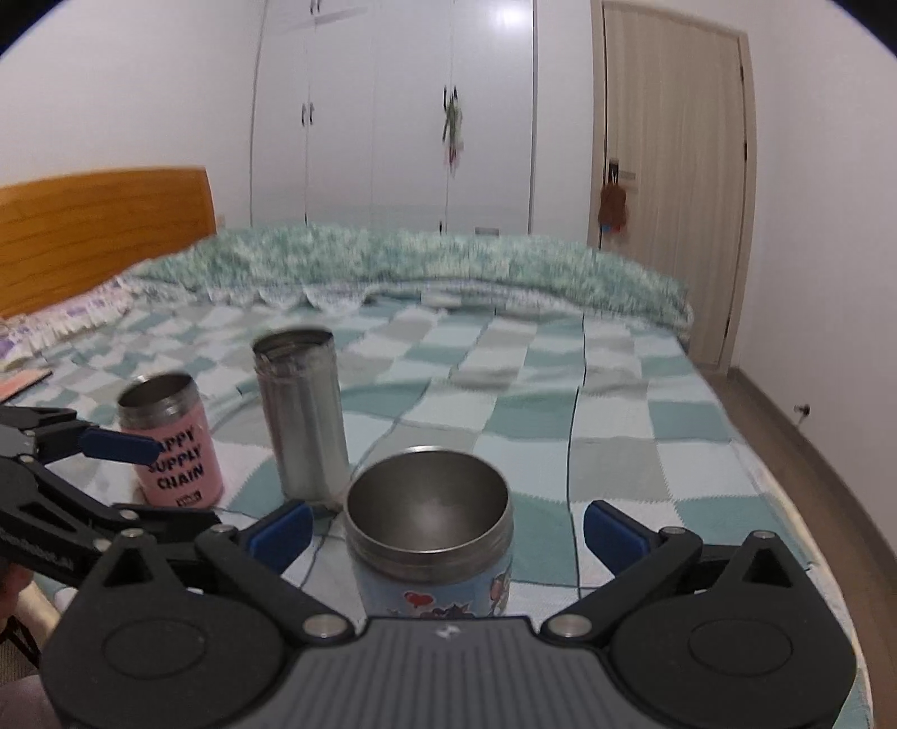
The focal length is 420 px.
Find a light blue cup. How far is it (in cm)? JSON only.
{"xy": [409, 568], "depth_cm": 15.8}
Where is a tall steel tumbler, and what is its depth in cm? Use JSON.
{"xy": [294, 360], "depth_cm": 27.1}
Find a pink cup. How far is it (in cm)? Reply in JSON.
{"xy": [163, 408], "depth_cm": 27.0}
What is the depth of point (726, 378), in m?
2.034
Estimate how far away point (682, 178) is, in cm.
170.3
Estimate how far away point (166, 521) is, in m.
0.134
